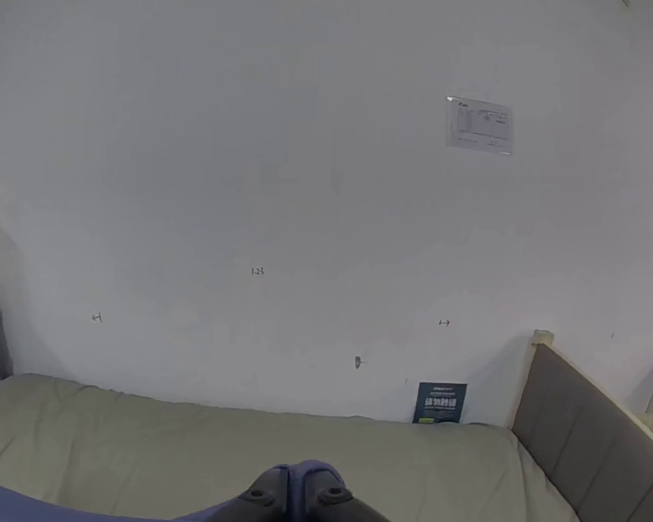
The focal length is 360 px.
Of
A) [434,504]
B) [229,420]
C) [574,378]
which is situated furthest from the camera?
[229,420]

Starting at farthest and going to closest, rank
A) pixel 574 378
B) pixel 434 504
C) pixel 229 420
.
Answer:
pixel 229 420 → pixel 574 378 → pixel 434 504

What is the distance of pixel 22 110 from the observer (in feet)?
3.478

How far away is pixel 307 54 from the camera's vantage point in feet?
3.369

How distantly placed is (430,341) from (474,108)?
0.773 m

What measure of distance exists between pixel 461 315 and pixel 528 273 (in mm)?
274

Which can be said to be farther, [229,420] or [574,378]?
[229,420]

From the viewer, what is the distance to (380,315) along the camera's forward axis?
44.06 inches

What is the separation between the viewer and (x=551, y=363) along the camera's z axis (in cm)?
91.3

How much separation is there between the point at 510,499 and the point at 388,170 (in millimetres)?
981

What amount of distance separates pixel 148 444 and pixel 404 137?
1.195 meters

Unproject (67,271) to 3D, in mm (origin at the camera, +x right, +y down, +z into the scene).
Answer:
(-994, 1, 1137)

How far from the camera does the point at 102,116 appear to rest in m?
1.064

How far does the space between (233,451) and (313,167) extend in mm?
869

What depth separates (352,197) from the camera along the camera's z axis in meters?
1.080

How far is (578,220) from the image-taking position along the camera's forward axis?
1.048m

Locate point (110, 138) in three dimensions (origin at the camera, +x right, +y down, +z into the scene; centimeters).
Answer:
(-74.6, -46.7, 107.3)

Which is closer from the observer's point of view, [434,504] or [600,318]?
[434,504]

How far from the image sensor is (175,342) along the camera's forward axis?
1.151 meters

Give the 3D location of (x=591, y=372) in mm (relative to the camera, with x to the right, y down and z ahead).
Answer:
(1061, 386, 1111)

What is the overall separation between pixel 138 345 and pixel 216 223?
55.0 centimetres

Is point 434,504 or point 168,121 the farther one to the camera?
point 168,121

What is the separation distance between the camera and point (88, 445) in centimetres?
76.8
